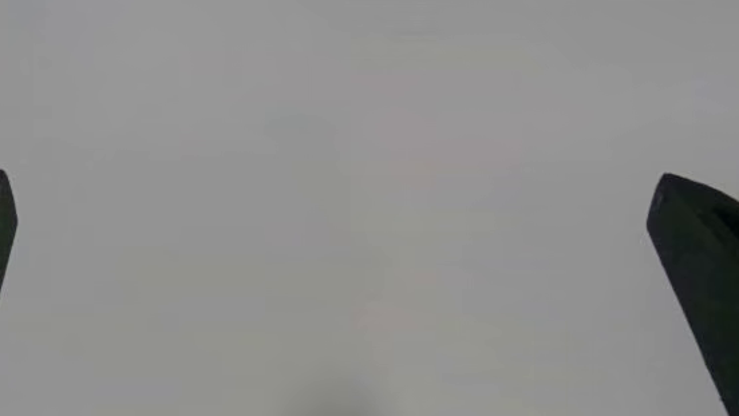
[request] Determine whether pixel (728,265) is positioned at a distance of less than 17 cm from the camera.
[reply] yes
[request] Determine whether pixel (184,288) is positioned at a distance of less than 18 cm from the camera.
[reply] no
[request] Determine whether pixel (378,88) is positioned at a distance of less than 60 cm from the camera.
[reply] yes
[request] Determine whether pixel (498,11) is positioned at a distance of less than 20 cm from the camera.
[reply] no
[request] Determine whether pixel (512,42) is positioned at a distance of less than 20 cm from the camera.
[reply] no
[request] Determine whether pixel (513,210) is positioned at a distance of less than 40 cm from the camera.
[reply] yes
